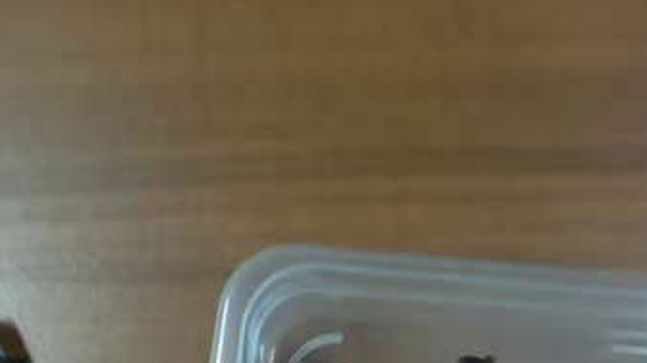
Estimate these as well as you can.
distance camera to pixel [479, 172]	28.1 centimeters
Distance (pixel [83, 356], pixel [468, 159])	18.5 centimeters
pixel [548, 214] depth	27.7 centimeters
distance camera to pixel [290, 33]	29.8 centimeters
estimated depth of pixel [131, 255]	26.2 centimeters
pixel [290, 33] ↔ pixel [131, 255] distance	12.8 centimeters
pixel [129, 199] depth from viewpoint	26.9 centimeters
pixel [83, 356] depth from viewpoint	24.8 centimeters
